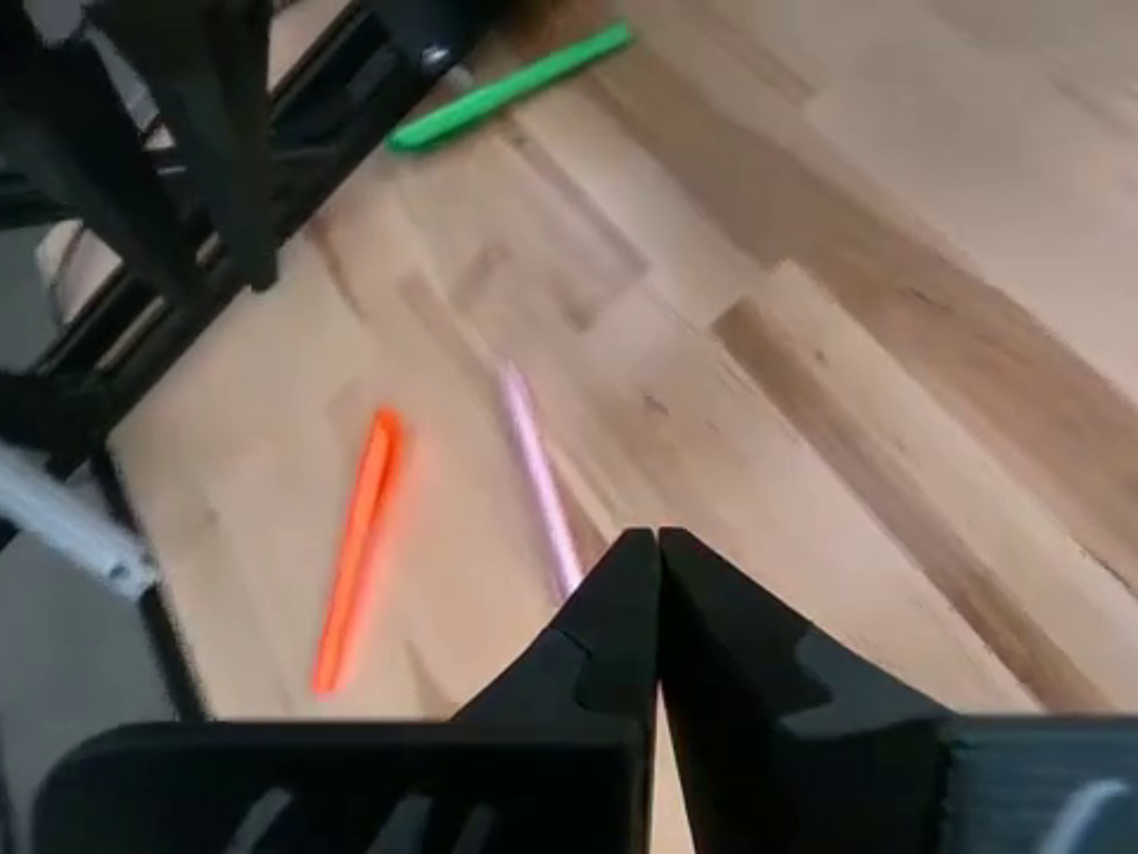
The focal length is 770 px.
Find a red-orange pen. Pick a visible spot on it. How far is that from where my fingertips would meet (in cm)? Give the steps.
Where the fingertips would meet: at (661, 559), depth ≈ 10.9 cm
Red-orange pen: at (387, 435), depth ≈ 37.3 cm
Ahead = object depth − fingertip depth = 37.3 − 10.9 = 26.4 cm
Right of the fingertips ≈ -10.7 cm
Down from the fingertips ≈ -1.5 cm
Total distance = √(ahead² + right² + down²) = √(26.4² + (-10.7)² + (-1.5)²) = 28.5 cm
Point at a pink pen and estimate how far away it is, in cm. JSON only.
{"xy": [513, 383], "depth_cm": 35.8}
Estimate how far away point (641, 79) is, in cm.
36.5
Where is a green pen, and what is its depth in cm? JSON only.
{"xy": [418, 134], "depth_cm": 40.0}
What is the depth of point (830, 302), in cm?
30.4
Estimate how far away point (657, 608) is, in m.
0.079
